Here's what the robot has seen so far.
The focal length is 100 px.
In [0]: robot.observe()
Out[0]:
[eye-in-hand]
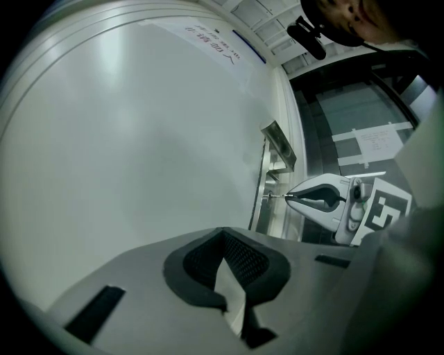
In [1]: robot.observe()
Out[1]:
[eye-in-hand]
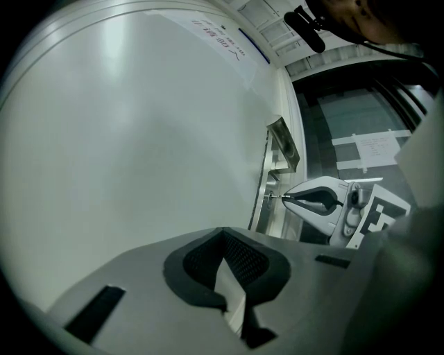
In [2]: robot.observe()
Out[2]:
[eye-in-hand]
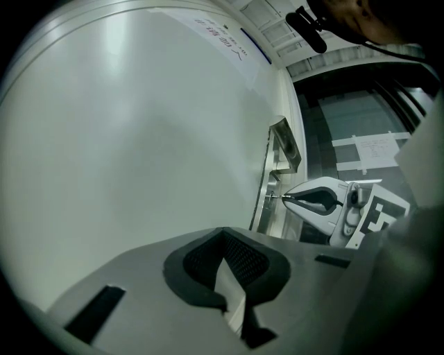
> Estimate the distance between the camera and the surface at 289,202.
Around 6.5 inches
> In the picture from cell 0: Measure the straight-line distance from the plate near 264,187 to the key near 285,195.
Around 1.7 inches
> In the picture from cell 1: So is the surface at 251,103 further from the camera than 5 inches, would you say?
Yes
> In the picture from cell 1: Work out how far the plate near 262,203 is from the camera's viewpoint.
Around 7.2 inches
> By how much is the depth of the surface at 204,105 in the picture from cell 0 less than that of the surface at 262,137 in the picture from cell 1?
3.0 inches
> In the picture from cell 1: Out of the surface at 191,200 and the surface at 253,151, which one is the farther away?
The surface at 253,151
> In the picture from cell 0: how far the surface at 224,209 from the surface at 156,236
Around 3.8 inches
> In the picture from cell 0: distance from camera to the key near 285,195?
Around 6.9 inches
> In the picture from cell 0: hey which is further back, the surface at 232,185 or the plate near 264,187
The plate near 264,187
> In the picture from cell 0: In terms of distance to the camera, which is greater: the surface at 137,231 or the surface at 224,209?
The surface at 224,209
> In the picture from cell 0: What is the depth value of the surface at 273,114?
Around 12.1 inches
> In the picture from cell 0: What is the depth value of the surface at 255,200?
Around 7.7 inches
